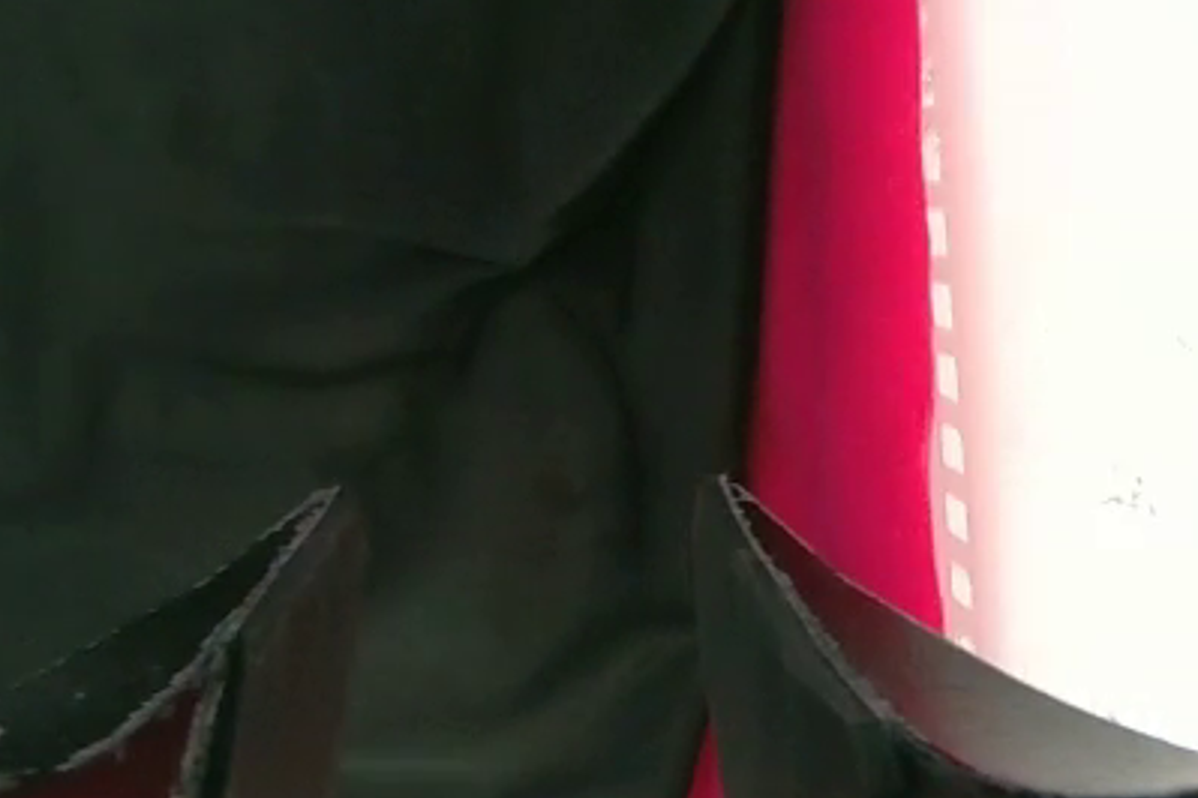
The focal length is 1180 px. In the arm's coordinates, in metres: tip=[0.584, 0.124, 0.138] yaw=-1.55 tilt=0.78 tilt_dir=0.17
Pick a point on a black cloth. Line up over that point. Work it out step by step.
Black cloth: pixel (316, 133)
Where the gripper would land: (588, 414)
Offset right in the picture ≈ -0.054 m
Offset up in the picture ≈ 0.054 m
Picture right, in the arm's axes = (cos(yaw), sin(yaw)) = (cos(-1.55), sin(-1.55)) = (0.021, -1.000)
Picture up, in the arm's axes = (-sin(yaw), cos(yaw)) = (1.000, 0.021)
Move = offset right * picture right + offset up * picture up = -0.054 * (0.021, -1.000) + 0.054 * (1.000, 0.021) = (0.053, 0.055) m
Goal = tip + move = (0.584, 0.124) + (0.053, 0.055) = (0.637, 0.179) m
Distance to move = sqrt(0.053^2 + 0.055^2) = 0.076 m
Lined up before moving (within 0.02 m)? 0.076 >= 0.02, so no
